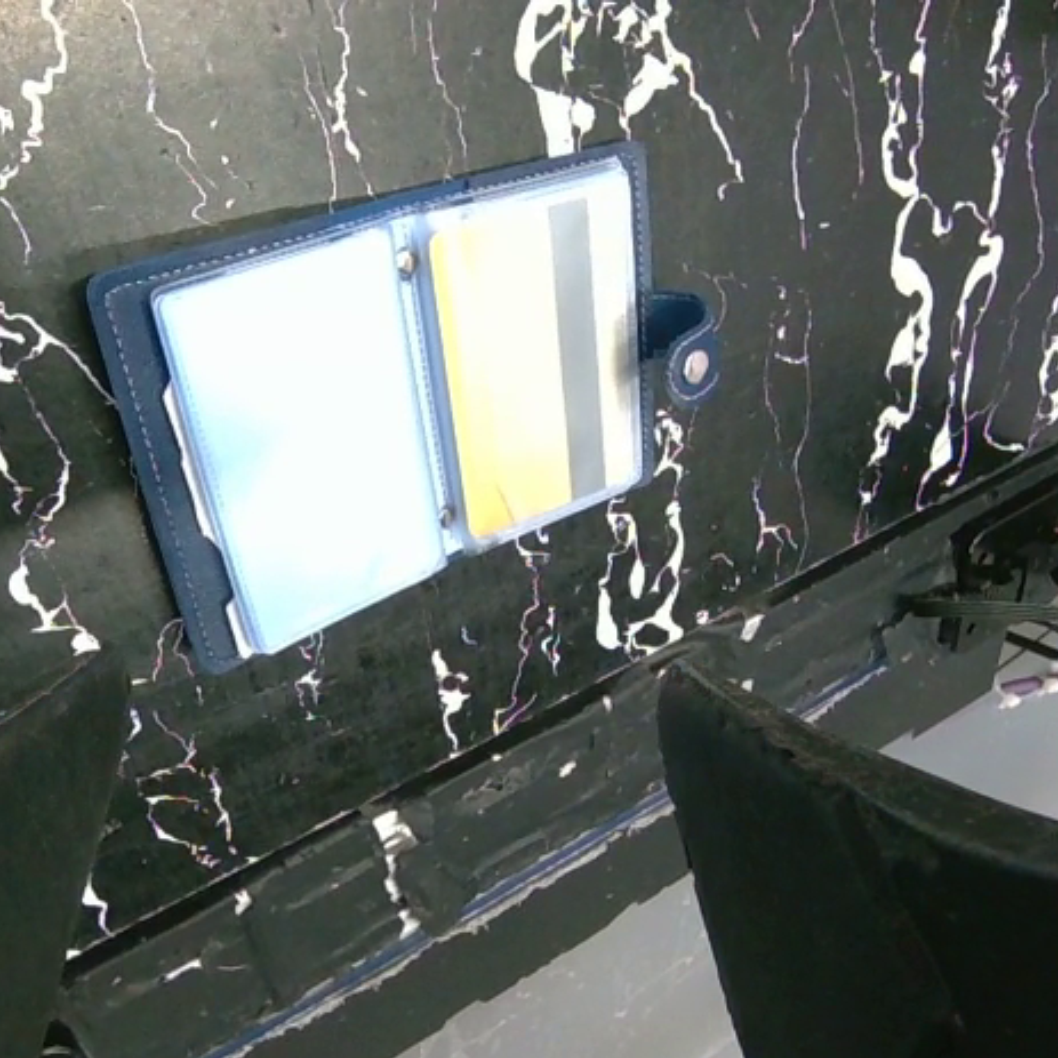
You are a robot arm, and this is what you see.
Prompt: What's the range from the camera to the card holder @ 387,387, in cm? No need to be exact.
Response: ~23 centimetres

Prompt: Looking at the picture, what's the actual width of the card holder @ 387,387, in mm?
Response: ~99 millimetres

